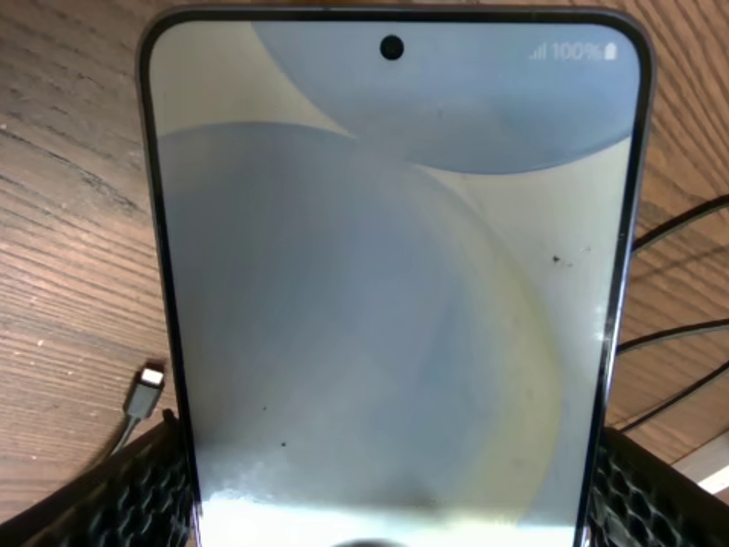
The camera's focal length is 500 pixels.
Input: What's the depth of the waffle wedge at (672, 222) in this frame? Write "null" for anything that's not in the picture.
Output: null
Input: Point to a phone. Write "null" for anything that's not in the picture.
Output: (391, 289)
